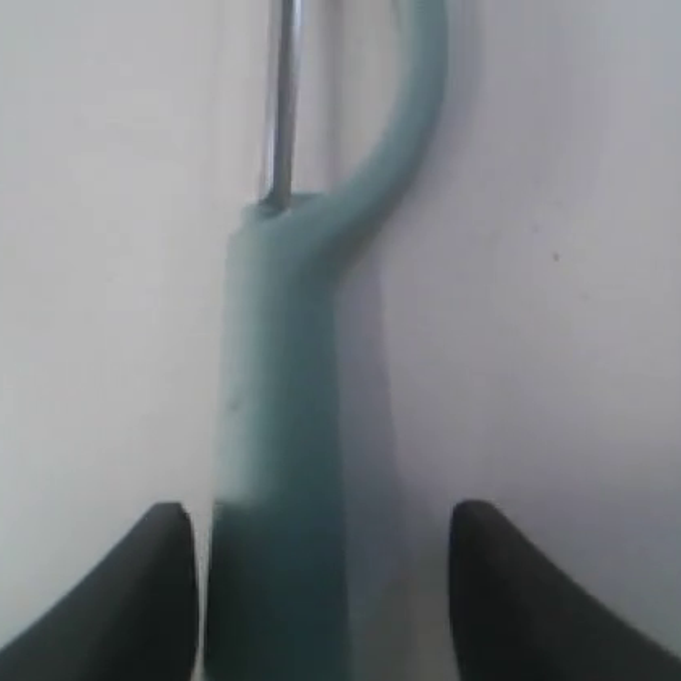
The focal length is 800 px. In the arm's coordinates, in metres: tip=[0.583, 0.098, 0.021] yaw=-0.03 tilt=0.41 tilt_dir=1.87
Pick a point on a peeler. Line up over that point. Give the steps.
Peeler: pixel (283, 405)
Spot straight below the gripper: (308, 566)
Error right in the picture ≈ -0.004 m
Error up in the picture ≈ 0.024 m
Picture right, in the arm's axes = (cos(yaw), sin(yaw)) = (cos(-0.03), sin(-0.03)) = (1.000, -0.030)
Picture up, in the arm's axes = (-sin(yaw), cos(yaw)) = (0.030, 1.000)
Move = error right × picture right + error up × picture up = -0.004 × (1.000, -0.030) + 0.024 × (0.030, 1.000) = (-0.003, 0.024) m
Goal = tip + move = (0.583, 0.098) + (-0.003, 0.024) = (0.580, 0.122) m
Distance to move = √((-0.003)² + 0.024²) = 0.024 m
Lined up before moving (within 0.02 m)? 0.024 ≥ 0.02, so no
